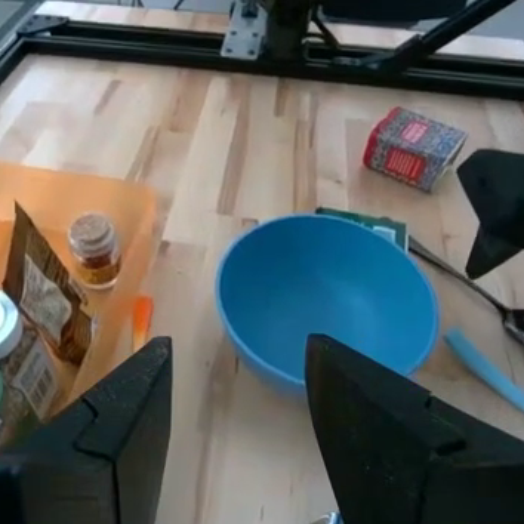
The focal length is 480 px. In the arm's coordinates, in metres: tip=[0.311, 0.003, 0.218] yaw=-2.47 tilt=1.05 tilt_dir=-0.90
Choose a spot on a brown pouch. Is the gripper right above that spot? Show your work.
Brown pouch: at (48, 296)
Where the gripper would land: below the picture
Error right in the picture ≈ -0.109 m
Error up in the picture ≈ 0.136 m
Picture right, in the arm's axes = (cos(yaw), sin(yaw)) = (cos(-2.47), sin(-2.47)) = (-0.783, -0.622)
Picture up, in the arm's axes = (-sin(yaw), cos(yaw)) = (0.622, -0.783)
Move = error right × picture right + error up × picture up = -0.109 × (-0.783, -0.622) + 0.136 × (0.622, -0.783) = (0.170, -0.039) m
Target = tip + move = (0.311, 0.003) + (0.170, -0.039) = (0.481, -0.036) m
Length of the move = √(0.170² + (-0.039)²) = 0.174 m
Lined up (within 0.02 m)? 0.174 ≥ 0.02, so no
